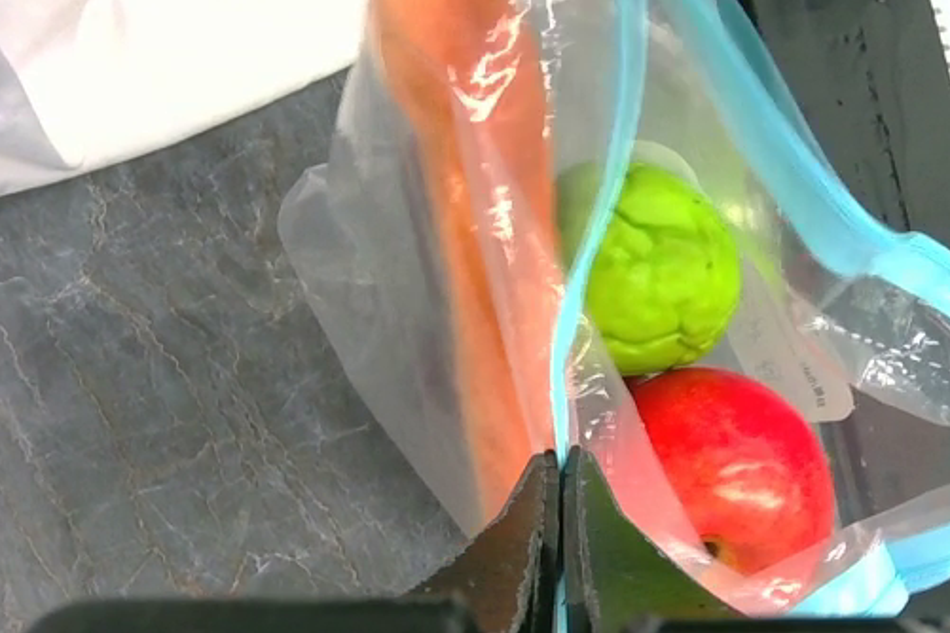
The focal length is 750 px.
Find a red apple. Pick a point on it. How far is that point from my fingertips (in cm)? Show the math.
Where the fingertips would meet: pixel (564, 471), depth ≈ 14.9 cm
Red apple: pixel (740, 455), depth ≈ 19.6 cm
Ahead = object depth - fingertip depth = 19.6 - 14.9 = 4.7 cm
Right of the fingertips ≈ 4.6 cm
Down from the fingertips ≈ 0.2 cm
Total distance = √(ahead² + right² + down²) = √(4.7² + 4.6² + 0.2²) = 6.6 cm
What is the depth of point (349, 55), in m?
0.344
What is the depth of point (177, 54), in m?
0.322
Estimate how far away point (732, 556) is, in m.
0.196
